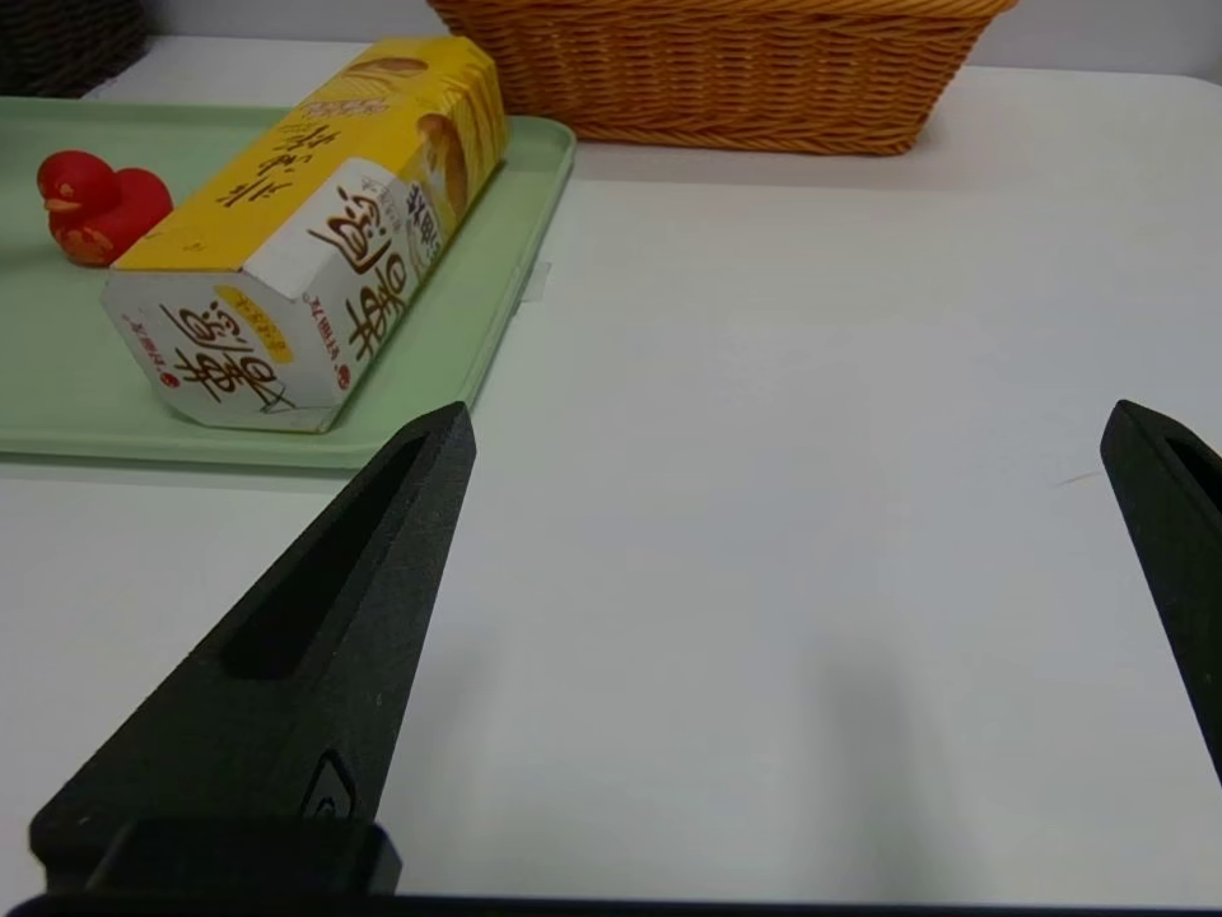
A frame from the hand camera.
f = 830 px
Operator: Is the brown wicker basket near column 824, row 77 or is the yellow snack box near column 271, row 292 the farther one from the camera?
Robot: brown wicker basket
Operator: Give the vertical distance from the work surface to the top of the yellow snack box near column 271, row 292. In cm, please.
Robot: 6.5
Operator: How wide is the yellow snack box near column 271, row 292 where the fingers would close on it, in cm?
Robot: 7.5
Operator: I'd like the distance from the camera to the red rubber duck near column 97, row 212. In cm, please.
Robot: 33.4
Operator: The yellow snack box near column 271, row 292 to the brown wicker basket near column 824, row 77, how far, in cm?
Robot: 28.8
